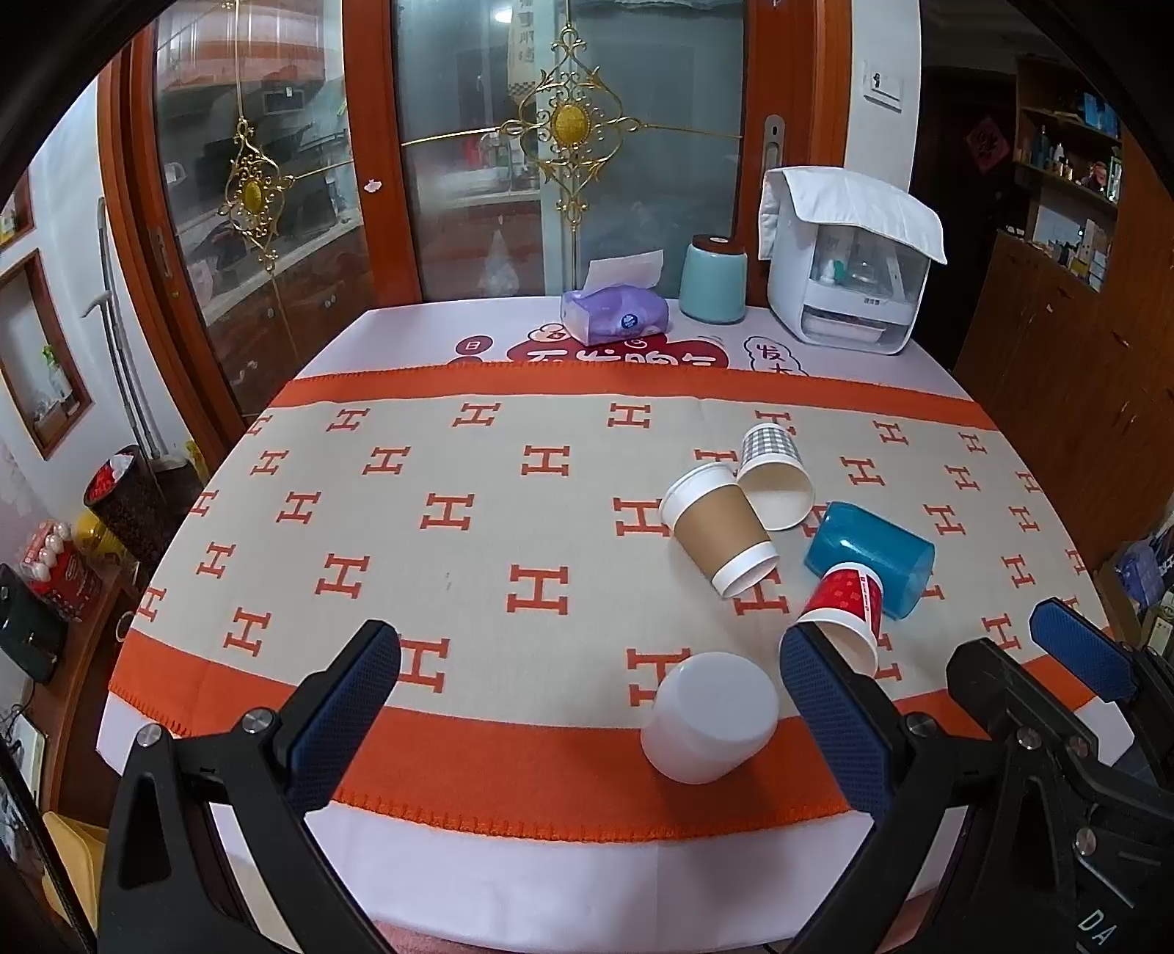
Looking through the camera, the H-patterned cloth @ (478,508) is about 0.402 m away.
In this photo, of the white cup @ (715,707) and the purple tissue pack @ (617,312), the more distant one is the purple tissue pack.
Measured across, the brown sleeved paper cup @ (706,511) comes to 0.058 m.
